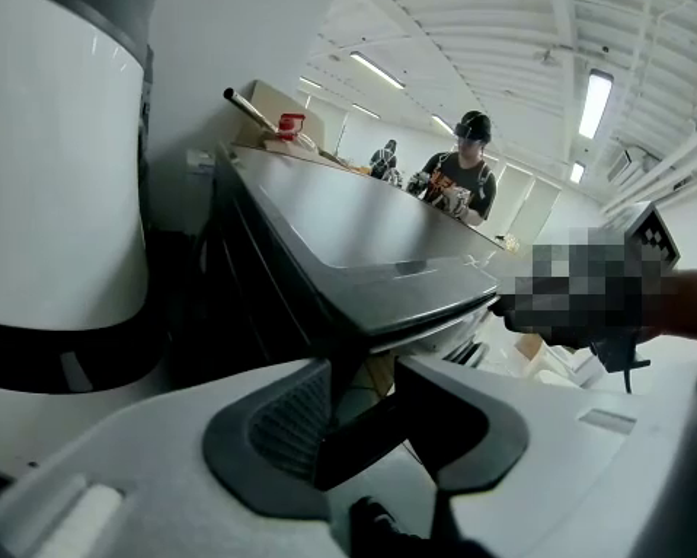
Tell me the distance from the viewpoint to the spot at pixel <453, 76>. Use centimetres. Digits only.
235.0
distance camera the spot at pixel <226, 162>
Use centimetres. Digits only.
29.5
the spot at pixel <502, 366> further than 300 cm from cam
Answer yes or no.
no
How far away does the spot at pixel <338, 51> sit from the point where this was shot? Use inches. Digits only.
101.8
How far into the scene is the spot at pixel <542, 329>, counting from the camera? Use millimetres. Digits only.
160
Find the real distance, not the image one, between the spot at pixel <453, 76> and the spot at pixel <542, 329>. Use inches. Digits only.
162.0
